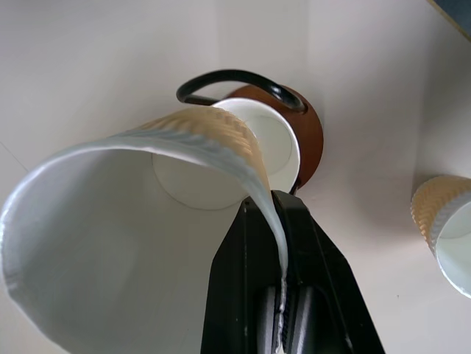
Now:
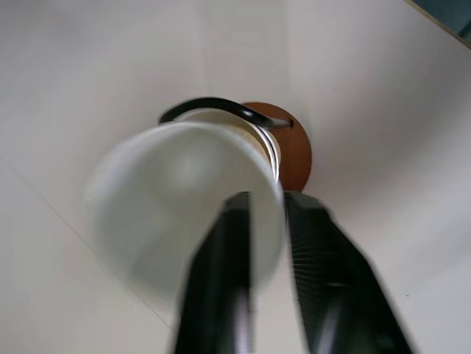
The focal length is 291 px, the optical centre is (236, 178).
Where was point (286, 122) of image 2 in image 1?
[303, 106]
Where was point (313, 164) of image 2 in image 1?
[323, 151]
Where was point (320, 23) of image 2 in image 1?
[345, 5]
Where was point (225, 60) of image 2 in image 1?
[241, 37]
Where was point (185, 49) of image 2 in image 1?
[198, 21]
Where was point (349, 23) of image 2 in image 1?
[375, 7]
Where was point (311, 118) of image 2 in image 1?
[326, 104]
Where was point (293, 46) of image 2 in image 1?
[314, 27]
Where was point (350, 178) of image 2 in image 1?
[360, 169]
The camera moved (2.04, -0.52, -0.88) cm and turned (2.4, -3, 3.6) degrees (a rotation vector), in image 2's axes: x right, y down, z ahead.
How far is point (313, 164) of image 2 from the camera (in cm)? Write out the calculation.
In image 1: (323, 151)
Lens distortion: small
With the camera's turn undone = (323, 151) rotated by (-2.4, 3, -3.6) degrees = (338, 157)
Disparity in x = 338 − 313 = 25 px
Pixels from centre = 338 − 236 = 102 px
Depth = (focal length × move right − pixels from centre × move ahead) / disparity = (291 × 2.04 − 102 × (-0.88)) / 25 = (593.64 − (-89.76)) / 25 = 683.4 / 25 = 27.3 cm
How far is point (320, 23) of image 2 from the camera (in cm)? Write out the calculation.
In image 1: (345, 5)
Lens distortion: small
With the camera's turn undone = (345, 5) rotated by (-2.4, 3, -3.6) degrees = (349, 11)
Disparity in x = 349 − 320 = 29 px
Pixels from centre = 349 − 236 = 113 px
Depth = (focal length × move right − pixels from centre × move ahead) / disparity = (291 × 2.04 − 113 × (-0.88)) / 29 = (593.64 − (-99.44)) / 29 = 693.08 / 29 = 23.9 cm
